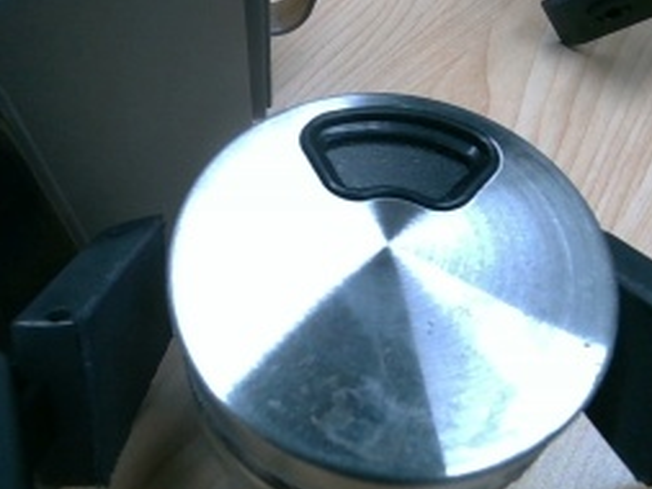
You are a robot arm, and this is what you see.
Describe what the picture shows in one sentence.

A round container with a shiny metal lid and a black inset in its top sits on a light wood-grain surface between two dark gripper fingers.

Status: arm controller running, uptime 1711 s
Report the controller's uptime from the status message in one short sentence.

The controller's uptime is 1711 s.

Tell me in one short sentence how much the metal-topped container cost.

The photo can't tell me what it cost.

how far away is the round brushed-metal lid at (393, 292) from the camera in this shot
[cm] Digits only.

7.4

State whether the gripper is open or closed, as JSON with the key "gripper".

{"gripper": "open"}

